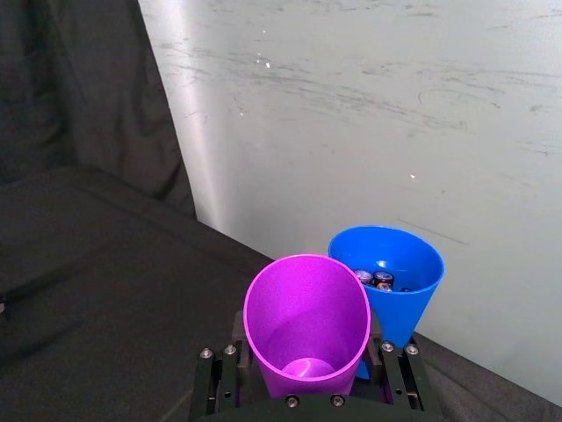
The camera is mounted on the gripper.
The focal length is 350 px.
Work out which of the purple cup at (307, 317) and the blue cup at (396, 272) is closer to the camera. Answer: The purple cup
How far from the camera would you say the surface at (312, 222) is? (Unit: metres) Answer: 0.787 m
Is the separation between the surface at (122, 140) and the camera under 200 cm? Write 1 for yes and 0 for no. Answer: 1
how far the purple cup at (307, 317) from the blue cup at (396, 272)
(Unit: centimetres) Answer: 8.8 cm
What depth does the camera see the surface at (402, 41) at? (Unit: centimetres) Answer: 49.8 cm
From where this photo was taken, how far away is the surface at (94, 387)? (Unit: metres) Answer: 0.314 m
